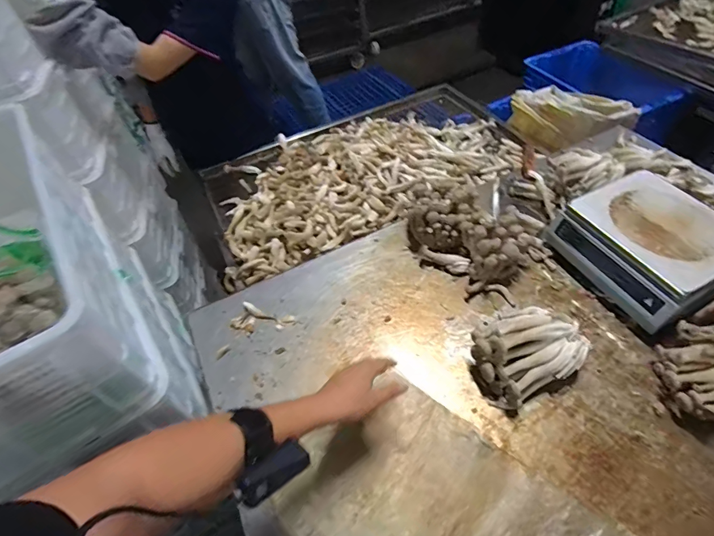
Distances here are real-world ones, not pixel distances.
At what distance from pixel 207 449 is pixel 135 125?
3.946ft

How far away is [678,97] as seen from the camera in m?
1.49

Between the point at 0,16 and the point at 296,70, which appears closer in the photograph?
the point at 0,16

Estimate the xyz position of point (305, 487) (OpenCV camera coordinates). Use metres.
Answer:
(-0.071, 0.312, 0.577)

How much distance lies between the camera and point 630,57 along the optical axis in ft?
5.62

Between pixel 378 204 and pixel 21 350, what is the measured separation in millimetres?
778

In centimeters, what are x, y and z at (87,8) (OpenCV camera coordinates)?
(-55.1, -53.1, 85.9)

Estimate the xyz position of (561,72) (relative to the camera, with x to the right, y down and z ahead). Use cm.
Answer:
(99.0, -93.7, 188.6)

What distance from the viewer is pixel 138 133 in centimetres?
130.5

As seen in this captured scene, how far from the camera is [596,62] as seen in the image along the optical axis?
180.8 cm

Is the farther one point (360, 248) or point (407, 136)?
point (407, 136)

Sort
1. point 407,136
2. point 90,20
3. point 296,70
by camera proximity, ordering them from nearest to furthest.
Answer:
point 90,20
point 407,136
point 296,70

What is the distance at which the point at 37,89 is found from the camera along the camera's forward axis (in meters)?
0.79

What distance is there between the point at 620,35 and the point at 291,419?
2.15m

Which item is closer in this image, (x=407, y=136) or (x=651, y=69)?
(x=407, y=136)

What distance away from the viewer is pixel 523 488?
0.54m

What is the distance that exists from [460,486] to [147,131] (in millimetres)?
1348

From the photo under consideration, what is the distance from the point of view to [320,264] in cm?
86.4

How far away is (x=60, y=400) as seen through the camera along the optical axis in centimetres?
47.6

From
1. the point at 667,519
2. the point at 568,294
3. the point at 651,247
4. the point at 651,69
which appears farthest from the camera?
the point at 651,69

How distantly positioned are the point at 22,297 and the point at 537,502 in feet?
2.33

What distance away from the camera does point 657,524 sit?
0.50m

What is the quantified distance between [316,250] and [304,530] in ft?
1.88
